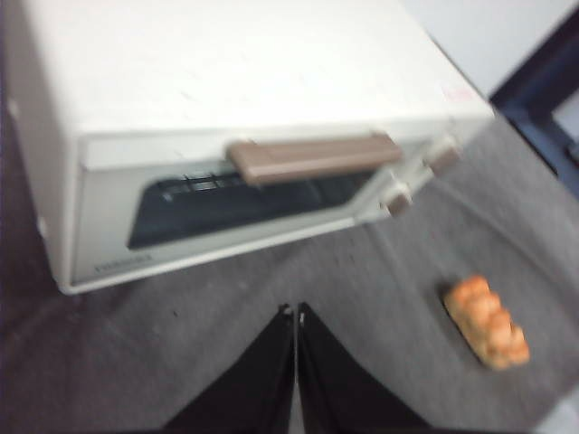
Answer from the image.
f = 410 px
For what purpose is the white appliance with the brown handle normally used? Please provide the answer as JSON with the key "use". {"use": "baking, toasting or heating food"}
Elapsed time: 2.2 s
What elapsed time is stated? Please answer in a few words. 2.2 seconds
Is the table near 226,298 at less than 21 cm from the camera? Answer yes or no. no
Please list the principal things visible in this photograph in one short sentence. A white toaster-style oven with a brown handle and knobs, and a golden-orange piece of bread, are visible on a dark grey surface.
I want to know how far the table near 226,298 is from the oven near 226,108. 21.2 cm
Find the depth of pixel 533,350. 53.4 cm
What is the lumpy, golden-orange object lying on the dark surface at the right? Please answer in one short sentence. It appears to be a piece of bread, possibly a braided loaf.
